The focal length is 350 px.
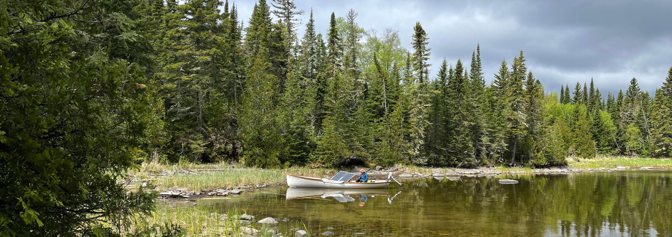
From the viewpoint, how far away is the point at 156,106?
2431 centimetres

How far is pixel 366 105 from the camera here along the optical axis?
1768 inches

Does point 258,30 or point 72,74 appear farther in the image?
point 258,30

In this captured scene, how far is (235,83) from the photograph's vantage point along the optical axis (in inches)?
1513

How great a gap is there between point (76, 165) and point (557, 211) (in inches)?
746

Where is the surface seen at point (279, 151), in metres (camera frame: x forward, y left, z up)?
(29.70, 4.76, -2.74)

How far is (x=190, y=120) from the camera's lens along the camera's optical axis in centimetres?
3134

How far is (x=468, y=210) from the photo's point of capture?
1644cm

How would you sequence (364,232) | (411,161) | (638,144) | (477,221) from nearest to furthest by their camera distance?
(364,232) < (477,221) < (411,161) < (638,144)

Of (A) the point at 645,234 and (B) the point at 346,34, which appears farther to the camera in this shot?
(B) the point at 346,34

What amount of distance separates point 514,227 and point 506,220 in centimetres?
126

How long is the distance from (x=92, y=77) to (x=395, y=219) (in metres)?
12.1

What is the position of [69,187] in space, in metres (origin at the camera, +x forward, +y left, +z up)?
(4.09, 3.09, -0.80)

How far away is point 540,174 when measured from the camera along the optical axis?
37969 millimetres

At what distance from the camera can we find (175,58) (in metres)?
30.5

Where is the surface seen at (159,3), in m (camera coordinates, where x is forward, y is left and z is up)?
(41.47, 20.68, 13.51)

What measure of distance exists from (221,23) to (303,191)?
24.0m

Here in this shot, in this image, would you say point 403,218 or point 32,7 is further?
point 403,218

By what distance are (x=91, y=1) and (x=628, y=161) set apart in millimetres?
69534

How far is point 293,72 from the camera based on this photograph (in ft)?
141

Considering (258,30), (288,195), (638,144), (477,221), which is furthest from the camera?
(638,144)

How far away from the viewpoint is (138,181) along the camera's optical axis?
15562 millimetres

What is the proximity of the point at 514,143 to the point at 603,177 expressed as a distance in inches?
436
